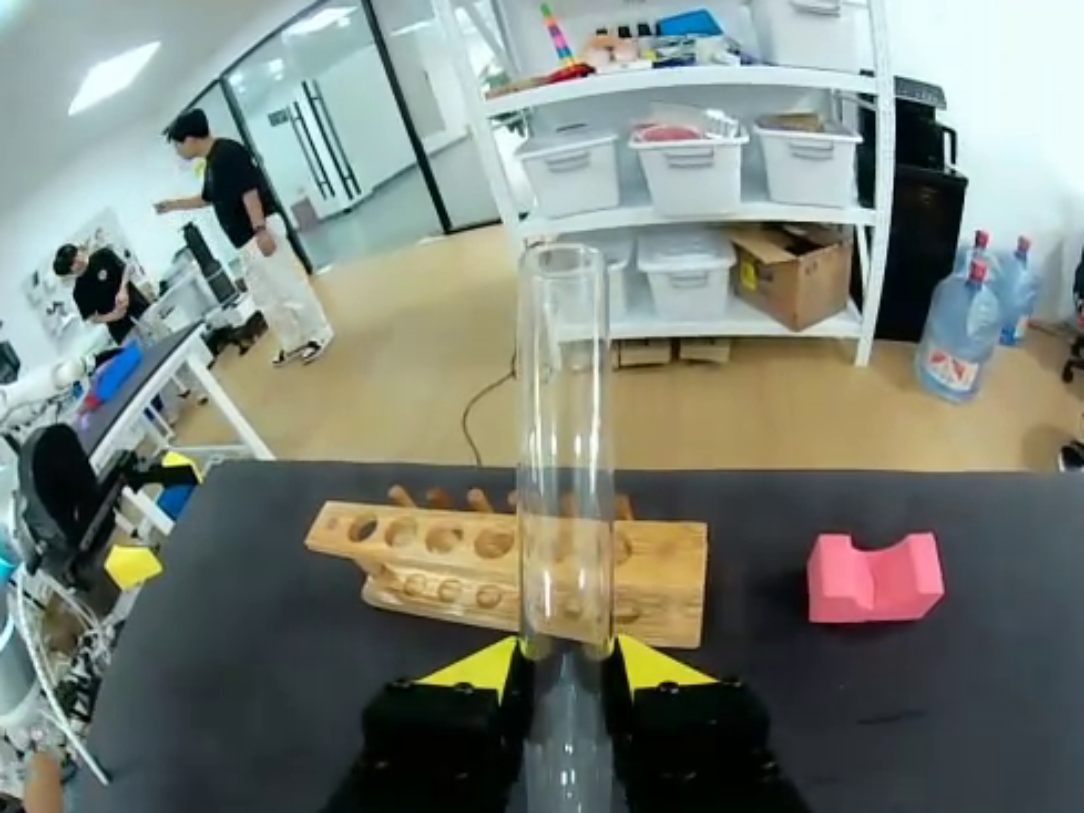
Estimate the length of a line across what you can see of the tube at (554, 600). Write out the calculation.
True size ~ 2.2 cm
Edges: (522, 600), (612, 600)
Size in the image = 612 - 522 = 90 px
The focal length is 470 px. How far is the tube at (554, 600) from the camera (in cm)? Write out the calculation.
Distance = focal length * true size / size in the image = 470 * 2.2 / 90 = 11.5 cm
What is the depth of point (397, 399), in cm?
191.7
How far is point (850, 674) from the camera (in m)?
0.224
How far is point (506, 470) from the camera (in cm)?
38.3
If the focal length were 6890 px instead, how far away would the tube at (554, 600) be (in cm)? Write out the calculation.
Distance = focal length * true size / size in the image = 6890 * 2.2 / 90 = 168.4 cm
